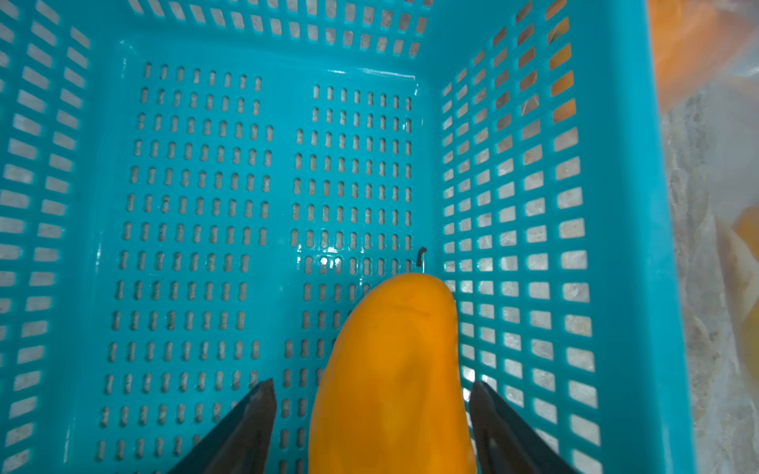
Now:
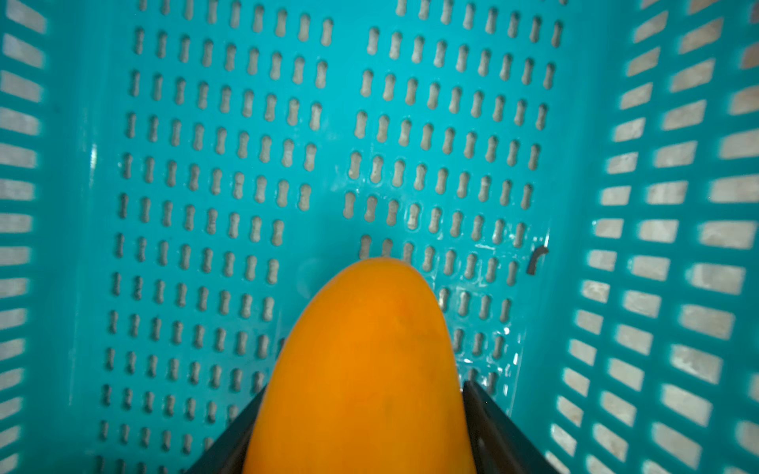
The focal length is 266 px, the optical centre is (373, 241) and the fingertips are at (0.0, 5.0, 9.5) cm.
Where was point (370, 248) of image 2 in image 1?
[312, 265]
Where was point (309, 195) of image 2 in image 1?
[265, 235]
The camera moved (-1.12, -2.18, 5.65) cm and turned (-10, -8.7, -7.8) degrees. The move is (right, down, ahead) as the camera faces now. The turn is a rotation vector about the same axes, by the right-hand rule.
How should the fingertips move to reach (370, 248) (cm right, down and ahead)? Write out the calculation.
Match in image 1: (312, 265)
Lens distortion: small
Corrected for the turn = (312, 265) rotated by (10, 8.7, 7.8) degrees = (354, 213)
Parallax in y = 213 - 248 = -35 px
Pixels from centre = 213 - 241 = -28 px
Depth = (focal length * move down - pixels from centre * move ahead) / parallax = (266 * (-2.18) - (-28) * 5.65) / (-35) = (-579.88 - (-158.2)) / (-35) = -421.68 / (-35) = 12.0 cm
Right of the camera = (x - centre x) * depth / focal length = (370 - 373) * 12.0 / 266 = -0.1 cm
Down from the camera = (y - centre y) * depth / focal length = (248 - 241) * 12.0 / 266 = 0.3 cm
From the fingertips = (right, down, depth) - fingertips = (-0.1, 0.3, 12.0) - (0.0, 5.0, 9.5) = (-0.1, -4.7, 2.5) cm
Between the fingers? no
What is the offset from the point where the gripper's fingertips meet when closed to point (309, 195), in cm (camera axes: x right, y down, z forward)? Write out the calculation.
Match in image 1: (265, 235)
Lens distortion: small, but non-square pixels can throw off triangulation
Estimated depth ~ 11.2 cm
Right of the camera = (x - centre x) * depth / focal length = (309 - 373) * 11.2 / 266 = -2.7 cm
Down from the camera = (y - centre y) * depth / focal length = (195 - 241) * 11.2 / 266 = -1.9 cm
From the fingertips = (right, down, depth) - fingertips = (-2.7, -1.9, 11.2) - (0.0, 5.0, 9.5) = (-2.7, -6.9, 1.7) cm
Between the fingers? no
